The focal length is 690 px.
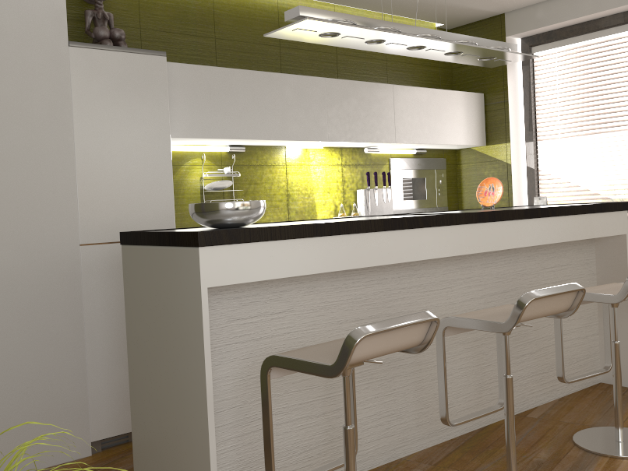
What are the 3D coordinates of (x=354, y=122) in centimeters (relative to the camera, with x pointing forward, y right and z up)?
(479, 28, 79)

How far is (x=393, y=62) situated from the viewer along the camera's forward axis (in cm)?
550

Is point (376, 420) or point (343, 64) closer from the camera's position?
point (376, 420)

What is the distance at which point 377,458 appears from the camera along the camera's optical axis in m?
3.17

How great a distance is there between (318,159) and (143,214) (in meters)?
1.70

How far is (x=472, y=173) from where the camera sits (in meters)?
5.85

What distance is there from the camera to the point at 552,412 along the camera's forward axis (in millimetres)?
3834

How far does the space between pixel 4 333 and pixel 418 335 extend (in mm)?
2073

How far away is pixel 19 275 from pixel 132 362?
2.77ft

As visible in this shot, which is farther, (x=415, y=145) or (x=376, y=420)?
(x=415, y=145)

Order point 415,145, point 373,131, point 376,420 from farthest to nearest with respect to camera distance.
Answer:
point 415,145 → point 373,131 → point 376,420

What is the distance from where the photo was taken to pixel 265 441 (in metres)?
2.24

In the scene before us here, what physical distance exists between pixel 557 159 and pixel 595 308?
153cm

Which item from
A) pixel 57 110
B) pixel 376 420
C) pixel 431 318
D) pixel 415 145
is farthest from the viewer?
pixel 415 145

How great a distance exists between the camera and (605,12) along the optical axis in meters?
4.89

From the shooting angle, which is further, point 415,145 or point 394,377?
point 415,145

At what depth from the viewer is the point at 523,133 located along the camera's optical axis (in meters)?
5.65

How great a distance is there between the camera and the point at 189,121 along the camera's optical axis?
157 inches

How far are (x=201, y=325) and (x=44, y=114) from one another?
1.61 meters

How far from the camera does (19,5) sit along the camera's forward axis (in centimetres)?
327

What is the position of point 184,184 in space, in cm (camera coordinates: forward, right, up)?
(435, -82, 32)

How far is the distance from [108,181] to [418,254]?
5.40 ft

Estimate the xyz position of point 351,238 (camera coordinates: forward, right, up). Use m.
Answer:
(2.79, 0.15, -0.01)
